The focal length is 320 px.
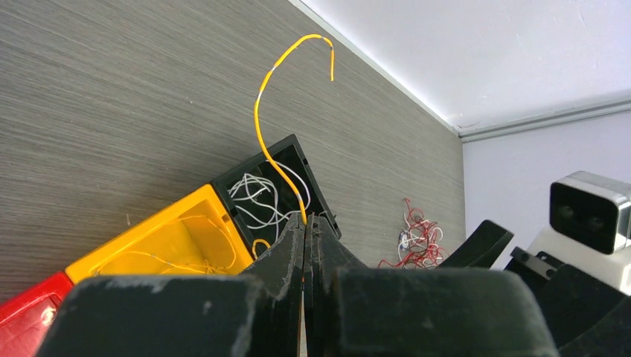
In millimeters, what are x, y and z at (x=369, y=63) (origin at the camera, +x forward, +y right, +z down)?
(651, 109, -235)

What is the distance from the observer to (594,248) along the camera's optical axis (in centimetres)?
20.1

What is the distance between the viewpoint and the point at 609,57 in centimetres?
61.8

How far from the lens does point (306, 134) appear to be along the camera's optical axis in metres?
0.49

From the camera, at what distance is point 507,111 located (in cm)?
85.4

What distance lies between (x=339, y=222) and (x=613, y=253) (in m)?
0.36

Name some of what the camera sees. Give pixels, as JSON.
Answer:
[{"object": "yellow-orange cable", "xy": [257, 116]}]

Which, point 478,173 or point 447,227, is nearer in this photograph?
point 447,227

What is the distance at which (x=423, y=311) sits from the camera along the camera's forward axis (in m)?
0.03

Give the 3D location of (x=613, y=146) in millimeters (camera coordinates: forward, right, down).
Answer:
(765, 716, -80)

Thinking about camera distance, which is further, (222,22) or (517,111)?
(517,111)

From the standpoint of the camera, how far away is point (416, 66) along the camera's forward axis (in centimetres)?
69.4

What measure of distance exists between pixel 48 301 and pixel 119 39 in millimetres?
248

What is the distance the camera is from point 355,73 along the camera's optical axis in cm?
61.1

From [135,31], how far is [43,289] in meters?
0.26

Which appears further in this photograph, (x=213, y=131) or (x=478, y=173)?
(x=478, y=173)

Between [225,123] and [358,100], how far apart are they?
296mm

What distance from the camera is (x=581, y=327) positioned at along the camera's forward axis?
6.77 inches
